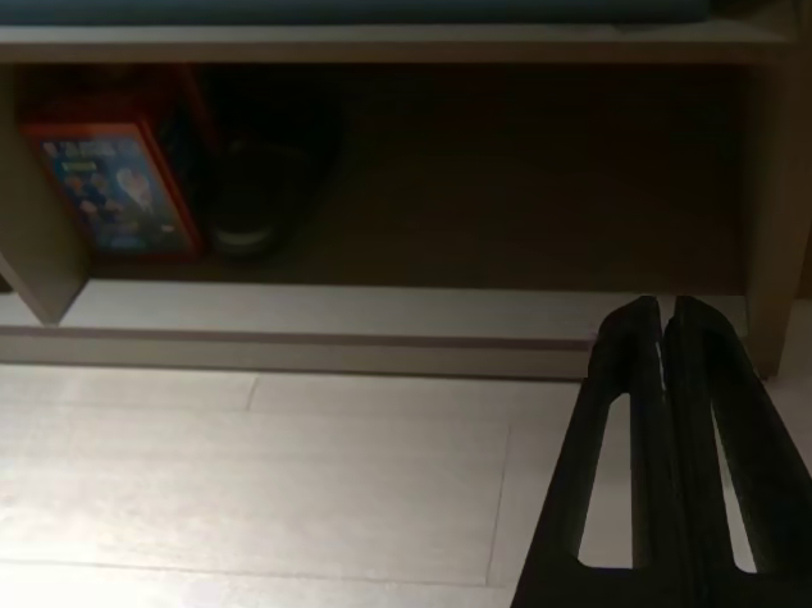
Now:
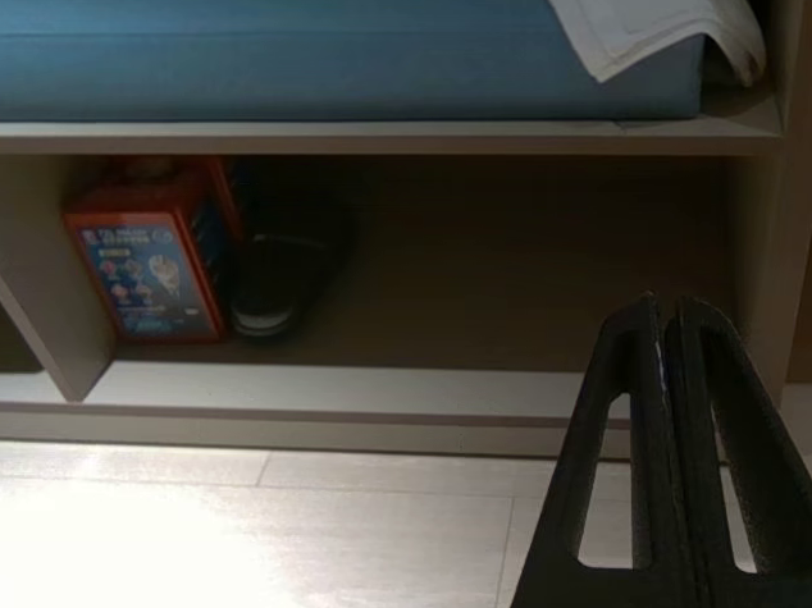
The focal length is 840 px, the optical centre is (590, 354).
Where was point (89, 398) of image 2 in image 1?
[65, 321]
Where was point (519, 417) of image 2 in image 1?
[518, 339]
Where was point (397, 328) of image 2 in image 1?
[385, 243]
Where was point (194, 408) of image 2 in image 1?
[175, 331]
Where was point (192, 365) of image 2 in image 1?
[172, 284]
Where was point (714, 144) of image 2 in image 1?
[724, 49]
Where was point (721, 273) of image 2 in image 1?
[727, 182]
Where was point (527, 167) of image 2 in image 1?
[520, 63]
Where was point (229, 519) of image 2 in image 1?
[219, 444]
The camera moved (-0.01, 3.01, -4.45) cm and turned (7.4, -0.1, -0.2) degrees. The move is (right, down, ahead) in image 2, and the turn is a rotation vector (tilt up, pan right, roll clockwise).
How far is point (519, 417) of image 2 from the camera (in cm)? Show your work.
Same point in image 1: (518, 339)
Lens distortion: small
Corrected for the turn = (518, 339) rotated by (-7.4, 0.1, 0.2) degrees = (519, 448)
Parallax in y = 448 - 417 = 31 px
Pixels from centre = 448 - 354 = 94 px
Depth = (focal length * move down - pixels from centre * move ahead) / parallax = (840 * 3.01 - 94 * (-4.45)) / 31 = (2528.4 - (-418.3)) / 31 = 2946.7 / 31 = 95.1 cm
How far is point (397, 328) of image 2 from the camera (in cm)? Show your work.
Same point in image 1: (385, 243)
Lens distortion: small
Corrected for the turn = (385, 243) rotated by (-7.4, 0.1, 0.2) degrees = (389, 351)
Parallax in y = 351 - 328 = 23 px
Pixels from centre = 351 - 354 = -3 px
Depth = (focal length * move down - pixels from centre * move ahead) / parallax = (840 * 3.01 - (-3) * (-4.45)) / 23 = (2528.4 - 13.35) / 23 = 2515.05 / 23 = 109.4 cm
